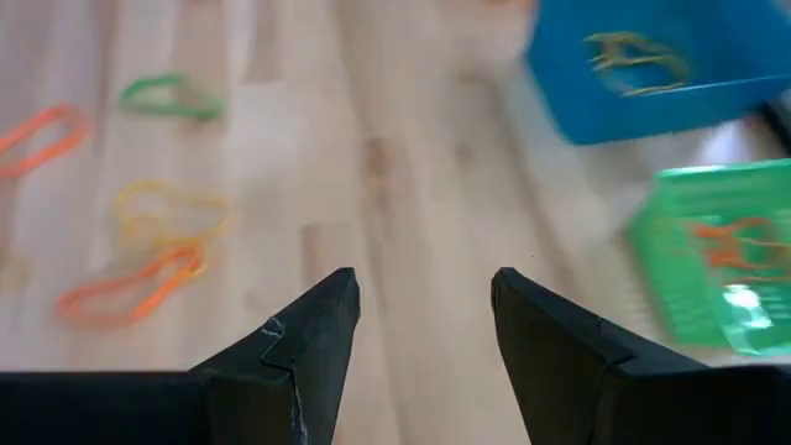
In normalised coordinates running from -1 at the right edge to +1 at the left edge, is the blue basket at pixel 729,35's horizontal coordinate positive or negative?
negative
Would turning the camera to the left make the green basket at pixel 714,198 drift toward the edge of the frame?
yes
